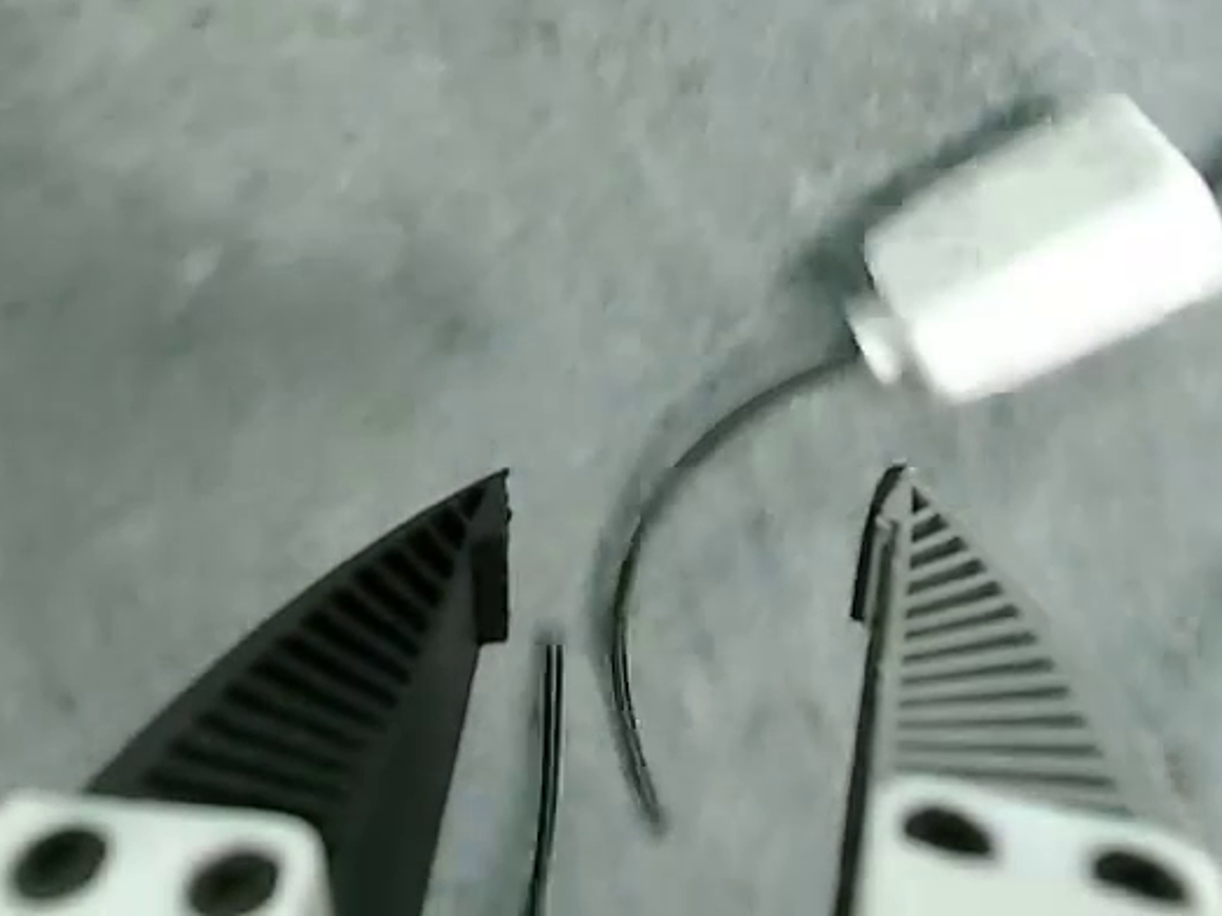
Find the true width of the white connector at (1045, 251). 3.8 cm
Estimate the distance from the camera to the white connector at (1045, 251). 18.3 cm
